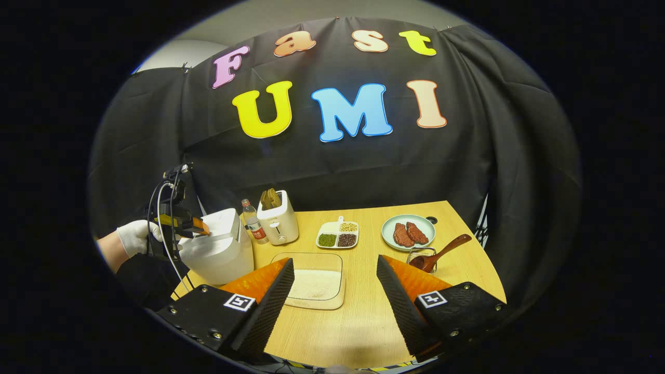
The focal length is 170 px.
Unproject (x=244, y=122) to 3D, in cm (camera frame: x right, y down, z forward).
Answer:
(-46.9, -40.8, 71.9)

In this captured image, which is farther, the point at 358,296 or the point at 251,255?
the point at 251,255

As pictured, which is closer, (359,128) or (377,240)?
(377,240)

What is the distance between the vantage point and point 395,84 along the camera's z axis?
2.030ft

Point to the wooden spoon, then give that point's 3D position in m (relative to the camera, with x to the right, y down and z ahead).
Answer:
(439, 254), at (0.245, 0.168, 0.307)

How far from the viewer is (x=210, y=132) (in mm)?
710

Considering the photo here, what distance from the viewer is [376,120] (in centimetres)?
70.7

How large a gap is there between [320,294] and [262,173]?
72.2cm

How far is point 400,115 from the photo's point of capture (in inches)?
26.81

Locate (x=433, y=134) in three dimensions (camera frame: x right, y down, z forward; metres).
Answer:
(0.501, -0.323, 0.690)

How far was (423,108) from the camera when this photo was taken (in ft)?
2.118

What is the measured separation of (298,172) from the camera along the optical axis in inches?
32.79

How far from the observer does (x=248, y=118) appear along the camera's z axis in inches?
27.99

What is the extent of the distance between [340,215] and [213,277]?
0.607 meters

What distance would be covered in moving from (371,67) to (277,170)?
2.574 feet

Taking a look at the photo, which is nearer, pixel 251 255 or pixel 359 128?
pixel 251 255

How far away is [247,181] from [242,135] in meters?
0.290

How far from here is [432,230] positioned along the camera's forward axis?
517 mm
